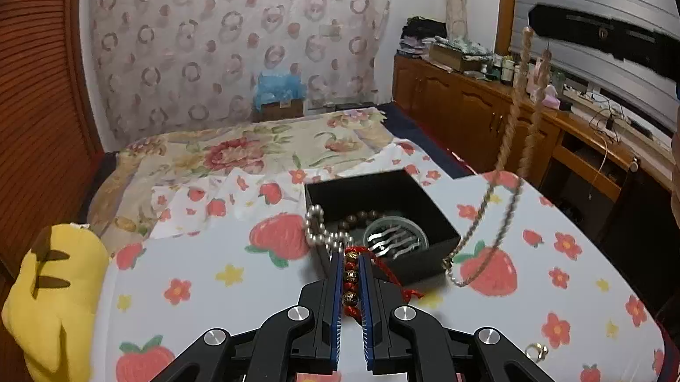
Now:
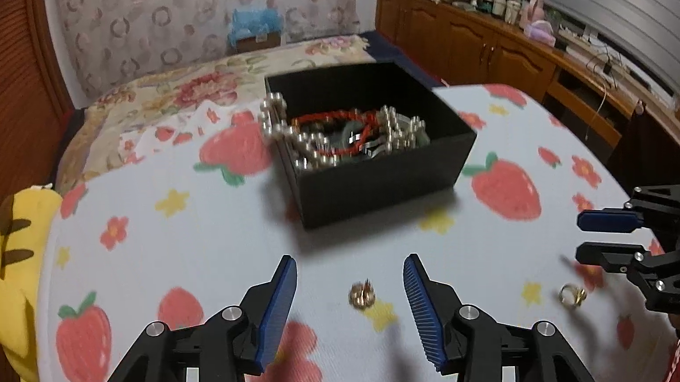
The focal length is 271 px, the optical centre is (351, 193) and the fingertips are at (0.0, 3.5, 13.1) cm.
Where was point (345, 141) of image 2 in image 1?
[365, 240]
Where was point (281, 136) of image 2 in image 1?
[323, 243]
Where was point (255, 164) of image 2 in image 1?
[295, 251]
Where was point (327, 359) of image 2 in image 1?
out of view
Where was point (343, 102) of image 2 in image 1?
[364, 203]
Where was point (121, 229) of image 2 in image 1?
[184, 290]
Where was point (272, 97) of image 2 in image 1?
[313, 208]
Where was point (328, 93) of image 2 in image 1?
[353, 197]
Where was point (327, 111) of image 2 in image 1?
[352, 213]
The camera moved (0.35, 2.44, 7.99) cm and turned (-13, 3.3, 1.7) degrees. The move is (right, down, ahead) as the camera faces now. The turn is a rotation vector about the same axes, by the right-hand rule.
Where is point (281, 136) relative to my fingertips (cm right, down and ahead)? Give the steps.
Match in image 1: (323, 243)
Lens distortion: too large to triangulate
Estimated depth ≈ 15.5 cm
Right of the camera ≈ -4.1 cm
Down from the camera ≈ -3.4 cm
Offset = (right, down, depth) - fingertips = (-4.1, -3.4, 15.5) - (0.0, 3.5, 13.1) = (-4.1, -6.9, 2.4) cm
If I closed now, would that point be between the fingertips? no
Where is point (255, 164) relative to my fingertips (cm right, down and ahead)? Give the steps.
Match in image 1: (295, 251)
Lens distortion: too large to triangulate
Estimated depth ≈ 22.0 cm
Right of the camera ≈ -8.2 cm
Down from the camera ≈ -2.5 cm
Offset = (right, down, depth) - fingertips = (-8.2, -2.5, 22.0) - (0.0, 3.5, 13.1) = (-8.2, -6.0, 8.9) cm
If I closed now, would that point be between the fingertips? no
